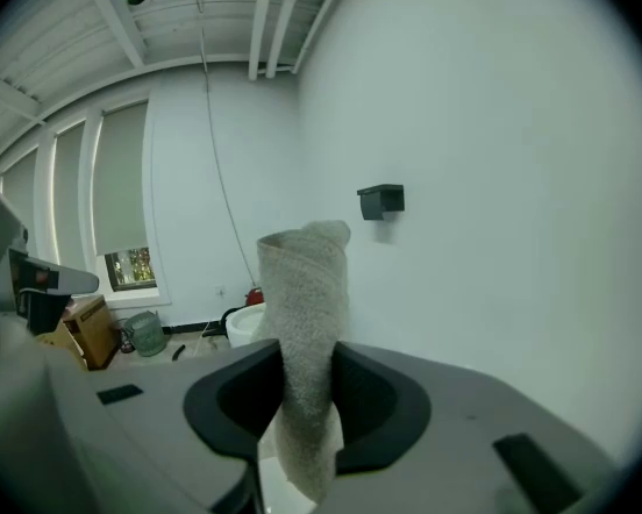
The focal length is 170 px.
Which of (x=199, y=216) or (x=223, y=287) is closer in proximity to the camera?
(x=199, y=216)

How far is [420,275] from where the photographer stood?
0.64 meters

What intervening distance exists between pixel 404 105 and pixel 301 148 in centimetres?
125.9

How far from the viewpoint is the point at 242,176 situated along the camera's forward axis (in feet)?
4.72

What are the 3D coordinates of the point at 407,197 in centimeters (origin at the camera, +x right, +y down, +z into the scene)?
(34.2, -23.1, 63.1)

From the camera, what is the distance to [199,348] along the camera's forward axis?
4.097ft

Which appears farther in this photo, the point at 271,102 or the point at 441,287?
the point at 271,102

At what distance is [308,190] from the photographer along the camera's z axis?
5.088ft

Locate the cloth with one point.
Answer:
(306, 309)

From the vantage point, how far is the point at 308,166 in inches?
57.77

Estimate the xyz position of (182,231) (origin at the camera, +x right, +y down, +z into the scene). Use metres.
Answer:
(-1.277, -0.222, 1.325)

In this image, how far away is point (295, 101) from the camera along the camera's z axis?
146.3 cm

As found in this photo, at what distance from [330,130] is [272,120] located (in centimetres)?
85.1

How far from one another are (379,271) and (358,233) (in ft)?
0.82

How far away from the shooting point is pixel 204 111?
116.1 cm

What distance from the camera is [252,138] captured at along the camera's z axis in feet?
4.59

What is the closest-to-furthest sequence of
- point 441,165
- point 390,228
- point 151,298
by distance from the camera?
point 441,165, point 390,228, point 151,298

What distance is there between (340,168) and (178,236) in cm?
151.6
